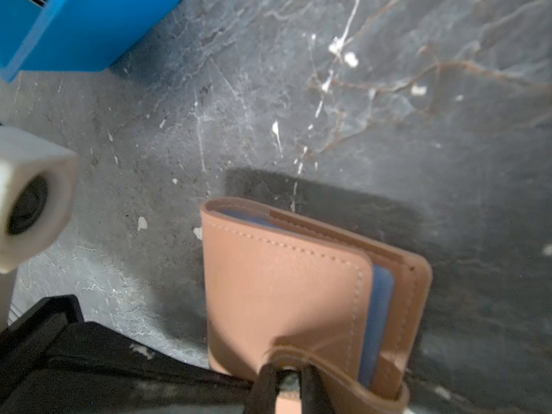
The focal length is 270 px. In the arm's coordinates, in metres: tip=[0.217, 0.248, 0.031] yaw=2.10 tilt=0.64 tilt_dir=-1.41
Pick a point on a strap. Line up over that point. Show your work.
Strap: pixel (363, 395)
Going straight down, the gripper lands at: (285, 378)
Offset right in the picture ≈ 0.025 m
Offset up in the picture ≈ 0.004 m
Picture right, in the arm's axes = (cos(yaw), sin(yaw)) = (cos(2.10), sin(2.10)) = (-0.505, 0.863)
Picture up, in the arm's axes = (-sin(yaw), cos(yaw)) = (-0.863, -0.505)
Move = offset right × picture right + offset up × picture up = 0.025 × (-0.505, 0.863) + 0.004 × (-0.863, -0.505) = (-0.016, 0.020) m
Goal = tip + move = (0.217, 0.248) + (-0.016, 0.020) = (0.201, 0.268) m
Distance to move = √((-0.016)² + 0.020²) = 0.026 m
Lined up before moving (within 0.02 m)? 0.026 ≥ 0.02, so no
